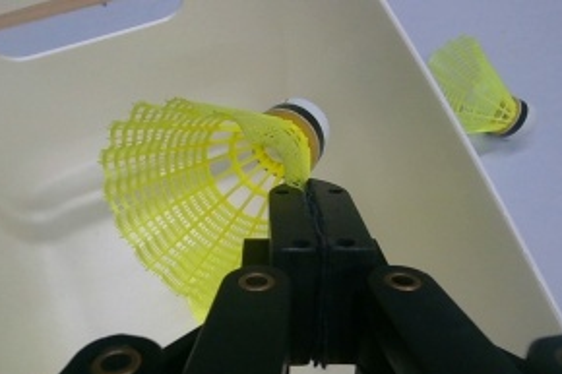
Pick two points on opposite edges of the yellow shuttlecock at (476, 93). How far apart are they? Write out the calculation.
Physical span ≈ 7.2 cm
Opposite edges: (441, 49), (509, 134)
Span in the image = √((509 - 441)² + (134 - 49)²) = 109 px
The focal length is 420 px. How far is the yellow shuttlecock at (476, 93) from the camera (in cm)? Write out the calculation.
Depth = focal length × physical span / span in the image = 420 × 7.2 / 109 = 27.7 cm
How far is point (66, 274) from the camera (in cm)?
23.9
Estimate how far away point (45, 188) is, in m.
0.246
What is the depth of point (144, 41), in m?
0.200
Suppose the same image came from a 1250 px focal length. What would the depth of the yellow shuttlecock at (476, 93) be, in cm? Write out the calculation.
Depth = focal length × physical span / span in the image = 1250 × 7.2 / 109 = 82.6 cm
